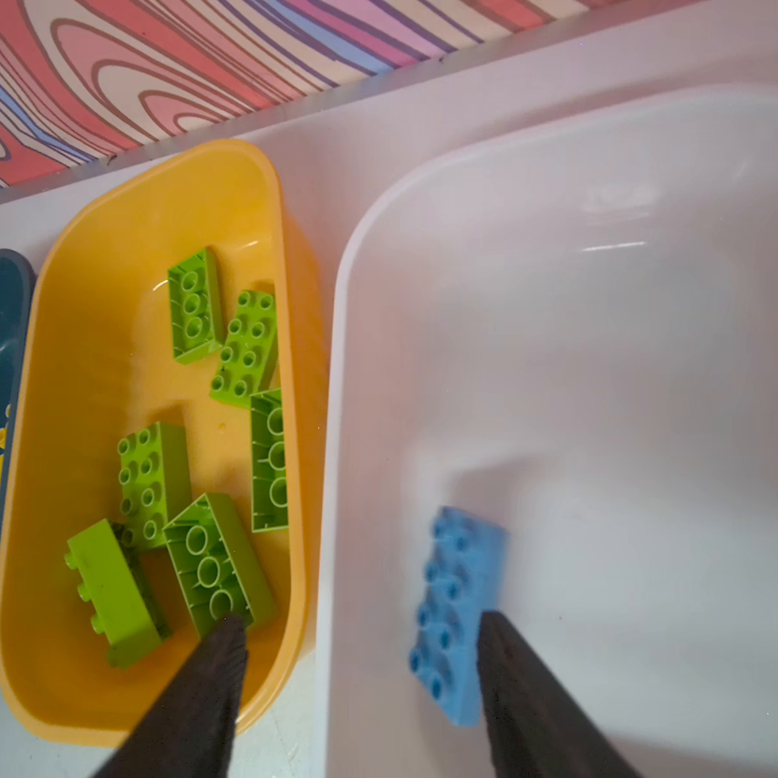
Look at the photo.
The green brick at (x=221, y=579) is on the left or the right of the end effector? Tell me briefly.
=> Left, judging by the image.
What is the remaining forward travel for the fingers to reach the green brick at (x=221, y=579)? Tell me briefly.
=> 8.6 centimeters or so.
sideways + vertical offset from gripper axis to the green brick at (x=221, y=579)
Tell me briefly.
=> It's 6.1 centimeters left and 8.2 centimeters down.
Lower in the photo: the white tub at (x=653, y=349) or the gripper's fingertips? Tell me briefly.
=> The gripper's fingertips are lower in the photo.
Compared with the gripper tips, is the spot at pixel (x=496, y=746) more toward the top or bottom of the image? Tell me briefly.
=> The spot at pixel (x=496, y=746) is nearer the bottom of the image than the gripper tips.
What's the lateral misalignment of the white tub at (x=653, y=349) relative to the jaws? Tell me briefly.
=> Best guess: 12.5 centimeters right.
